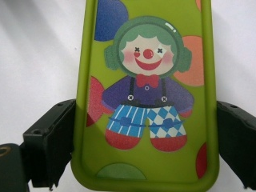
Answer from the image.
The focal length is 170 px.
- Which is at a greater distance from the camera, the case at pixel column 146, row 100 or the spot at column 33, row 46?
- The spot at column 33, row 46, by depth.
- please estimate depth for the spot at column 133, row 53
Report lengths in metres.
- Roughly 0.087 metres from the viewpoint.
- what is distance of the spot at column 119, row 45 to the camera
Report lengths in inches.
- Roughly 3.5 inches.
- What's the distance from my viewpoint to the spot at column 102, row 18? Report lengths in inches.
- The spot at column 102, row 18 sits about 3.6 inches away.
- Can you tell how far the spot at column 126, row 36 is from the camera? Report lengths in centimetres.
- Its depth is about 8.9 centimetres.
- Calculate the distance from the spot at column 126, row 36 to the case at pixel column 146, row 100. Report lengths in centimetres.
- They're about 3.5 centimetres apart.
